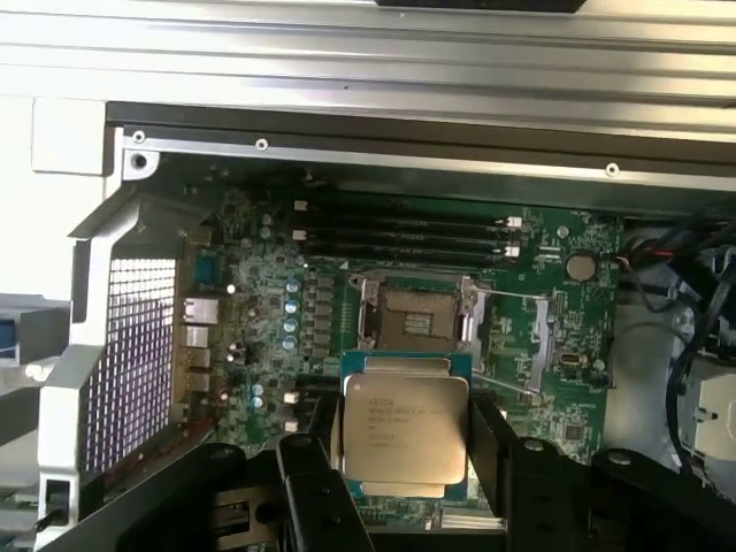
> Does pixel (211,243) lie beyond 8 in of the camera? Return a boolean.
true
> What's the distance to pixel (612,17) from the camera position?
33.0 cm from the camera.
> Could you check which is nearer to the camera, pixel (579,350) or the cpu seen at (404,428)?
It looks like the cpu seen at (404,428) is nearer.
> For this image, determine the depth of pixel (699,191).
18.8 cm or so.
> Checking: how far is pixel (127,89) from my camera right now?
About 35.3 cm.
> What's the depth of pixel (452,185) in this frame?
Depth: 27.2 cm.
